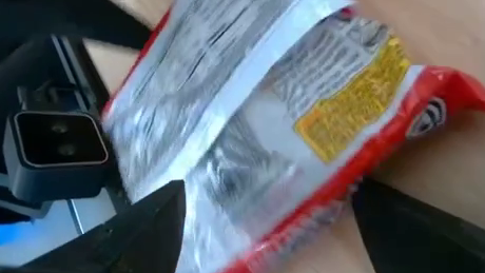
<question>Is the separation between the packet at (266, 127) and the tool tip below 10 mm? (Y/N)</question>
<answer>N</answer>
